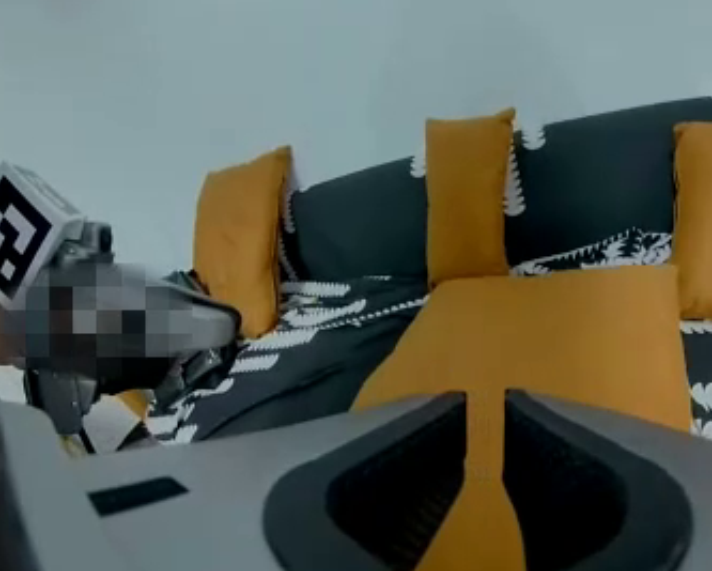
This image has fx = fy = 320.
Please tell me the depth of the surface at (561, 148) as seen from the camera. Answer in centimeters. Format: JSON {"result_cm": 47.7}
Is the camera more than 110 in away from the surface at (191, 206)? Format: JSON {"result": false}
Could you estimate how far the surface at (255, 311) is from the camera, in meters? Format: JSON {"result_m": 0.879}
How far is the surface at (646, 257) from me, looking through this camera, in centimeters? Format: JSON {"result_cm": 40.2}
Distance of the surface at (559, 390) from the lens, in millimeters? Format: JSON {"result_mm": 275}
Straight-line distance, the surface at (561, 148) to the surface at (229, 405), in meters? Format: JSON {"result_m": 0.864}
